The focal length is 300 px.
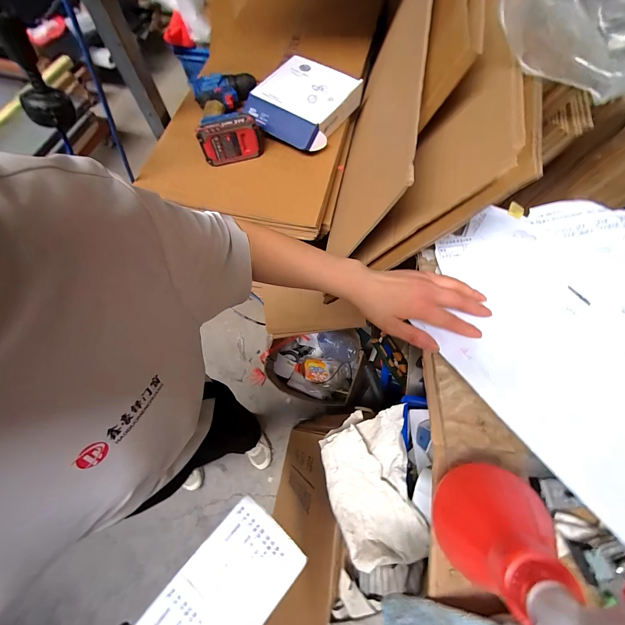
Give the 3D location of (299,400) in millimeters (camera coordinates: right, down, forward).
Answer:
(-57, 389, 1334)

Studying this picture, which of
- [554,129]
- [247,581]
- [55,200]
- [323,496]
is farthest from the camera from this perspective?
[323,496]

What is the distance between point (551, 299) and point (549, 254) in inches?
2.50

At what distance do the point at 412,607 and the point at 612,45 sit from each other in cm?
65.4

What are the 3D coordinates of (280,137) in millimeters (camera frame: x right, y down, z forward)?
(-67, -374, 644)

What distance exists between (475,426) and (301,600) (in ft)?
2.217

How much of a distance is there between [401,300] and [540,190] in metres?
0.385

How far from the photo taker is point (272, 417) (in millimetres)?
1315

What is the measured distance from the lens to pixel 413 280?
0.345 m

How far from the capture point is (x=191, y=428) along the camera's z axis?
1.295 feet

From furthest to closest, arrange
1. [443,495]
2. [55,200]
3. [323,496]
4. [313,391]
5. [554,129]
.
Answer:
[313,391] > [323,496] > [554,129] > [443,495] > [55,200]

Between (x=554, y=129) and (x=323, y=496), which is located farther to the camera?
(x=323, y=496)

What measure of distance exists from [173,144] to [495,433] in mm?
844

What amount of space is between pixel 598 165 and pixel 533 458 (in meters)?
0.439

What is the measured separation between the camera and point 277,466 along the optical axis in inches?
48.55

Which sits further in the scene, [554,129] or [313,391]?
[313,391]

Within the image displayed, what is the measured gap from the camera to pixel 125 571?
42.87 inches

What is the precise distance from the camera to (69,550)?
1.120 m

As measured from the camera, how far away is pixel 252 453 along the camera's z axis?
1.242 metres

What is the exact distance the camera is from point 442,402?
34.1 cm

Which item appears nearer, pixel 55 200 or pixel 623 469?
pixel 55 200

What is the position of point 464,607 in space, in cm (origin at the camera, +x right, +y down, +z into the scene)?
(13.3, 25.8, 26.3)

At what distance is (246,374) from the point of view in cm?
142.6
